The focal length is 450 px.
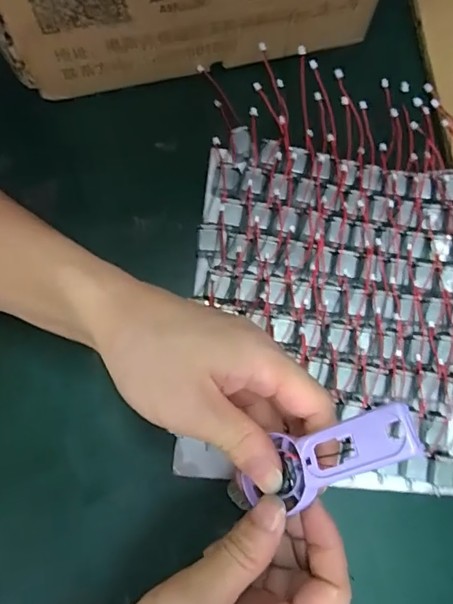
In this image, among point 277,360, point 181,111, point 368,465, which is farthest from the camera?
point 181,111

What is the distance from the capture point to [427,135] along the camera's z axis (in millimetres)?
337

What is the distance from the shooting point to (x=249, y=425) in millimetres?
217

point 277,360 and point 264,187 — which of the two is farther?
point 264,187

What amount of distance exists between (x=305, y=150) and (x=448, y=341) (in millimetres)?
178

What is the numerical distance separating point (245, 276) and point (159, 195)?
0.313 feet

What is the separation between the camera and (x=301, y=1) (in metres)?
0.34

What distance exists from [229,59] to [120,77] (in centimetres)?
8.6

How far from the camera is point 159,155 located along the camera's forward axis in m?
0.37

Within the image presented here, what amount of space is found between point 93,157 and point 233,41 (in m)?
0.14

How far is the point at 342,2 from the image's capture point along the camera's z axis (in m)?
0.35

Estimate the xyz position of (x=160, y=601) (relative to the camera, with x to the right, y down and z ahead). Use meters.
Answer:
(-0.027, 0.127, 0.187)

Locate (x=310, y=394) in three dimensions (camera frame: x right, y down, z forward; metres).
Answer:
(0.042, 0.046, 0.215)

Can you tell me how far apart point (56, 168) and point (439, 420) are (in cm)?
33.3

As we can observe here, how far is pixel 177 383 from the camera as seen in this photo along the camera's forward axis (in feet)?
0.69

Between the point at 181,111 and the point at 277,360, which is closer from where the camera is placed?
the point at 277,360

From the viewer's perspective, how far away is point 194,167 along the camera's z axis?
364 mm

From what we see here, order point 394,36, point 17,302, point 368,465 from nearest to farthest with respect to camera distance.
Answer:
point 368,465 → point 17,302 → point 394,36

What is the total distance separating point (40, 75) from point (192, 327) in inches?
9.96

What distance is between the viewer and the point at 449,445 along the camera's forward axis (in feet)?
0.95

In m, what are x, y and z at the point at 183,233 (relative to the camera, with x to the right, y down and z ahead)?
(-0.030, -0.049, 0.348)

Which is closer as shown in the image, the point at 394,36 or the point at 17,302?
the point at 17,302

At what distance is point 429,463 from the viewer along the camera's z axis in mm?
286
